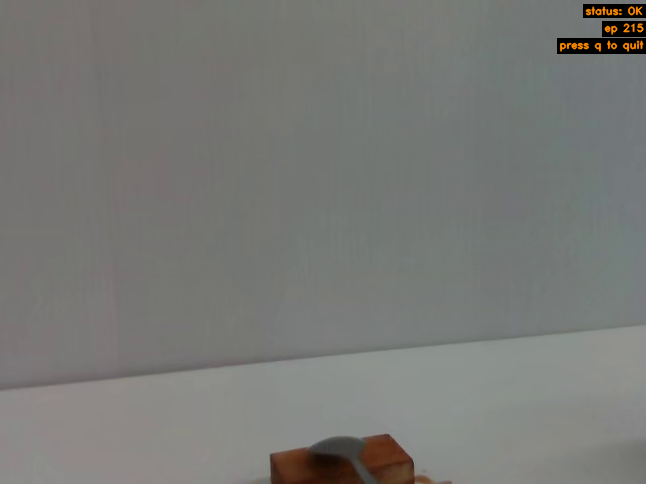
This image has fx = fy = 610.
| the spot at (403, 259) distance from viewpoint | 0.499 meters |
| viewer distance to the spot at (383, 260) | 0.495 meters |
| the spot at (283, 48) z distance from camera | 0.436 meters |
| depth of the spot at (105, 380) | 0.468 meters |
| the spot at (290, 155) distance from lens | 0.455 meters |
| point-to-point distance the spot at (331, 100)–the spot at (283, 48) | 0.050 meters |
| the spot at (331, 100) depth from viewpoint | 0.453 meters |
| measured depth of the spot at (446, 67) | 0.467 meters |
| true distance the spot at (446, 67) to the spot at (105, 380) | 0.350 meters |
